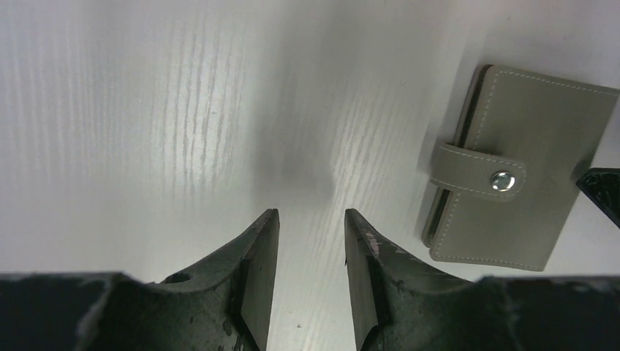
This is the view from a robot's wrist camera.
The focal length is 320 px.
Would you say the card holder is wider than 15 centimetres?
No.

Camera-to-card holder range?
14.1 centimetres.

